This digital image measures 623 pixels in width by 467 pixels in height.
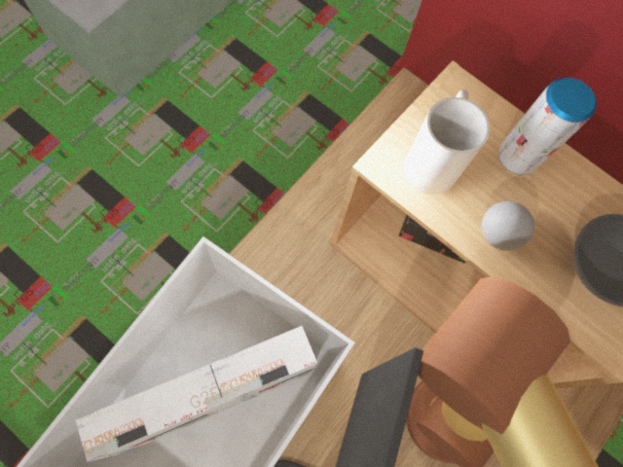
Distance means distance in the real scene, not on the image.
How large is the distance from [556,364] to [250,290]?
0.468m

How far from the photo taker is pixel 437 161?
1.897 feet

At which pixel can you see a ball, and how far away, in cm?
[508,226], 58.8 cm

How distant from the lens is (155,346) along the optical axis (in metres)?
0.873

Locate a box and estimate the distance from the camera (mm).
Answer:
[196,395], 687 mm

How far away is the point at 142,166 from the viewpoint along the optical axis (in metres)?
1.963

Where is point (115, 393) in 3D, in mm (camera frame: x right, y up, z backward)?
(-301, -246, -832)

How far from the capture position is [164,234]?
1.887 m

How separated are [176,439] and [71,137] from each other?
1484 millimetres

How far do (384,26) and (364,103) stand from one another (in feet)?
1.240

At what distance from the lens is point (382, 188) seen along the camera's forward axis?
65.2 centimetres

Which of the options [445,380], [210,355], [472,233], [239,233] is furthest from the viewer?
[239,233]

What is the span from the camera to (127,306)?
1800 mm

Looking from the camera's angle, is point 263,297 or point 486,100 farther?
point 263,297

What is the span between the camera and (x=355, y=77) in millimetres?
2137

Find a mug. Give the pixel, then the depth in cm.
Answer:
(453, 131), 62.7 cm

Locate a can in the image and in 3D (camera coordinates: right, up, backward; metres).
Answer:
(547, 125), at (0.246, 0.113, -0.565)

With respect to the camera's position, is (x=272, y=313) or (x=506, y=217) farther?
(x=272, y=313)

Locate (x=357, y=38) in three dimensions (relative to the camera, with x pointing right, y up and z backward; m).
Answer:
(0.188, 0.792, -2.197)

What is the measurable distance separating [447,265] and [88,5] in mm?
1450

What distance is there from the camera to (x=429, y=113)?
56.3 centimetres
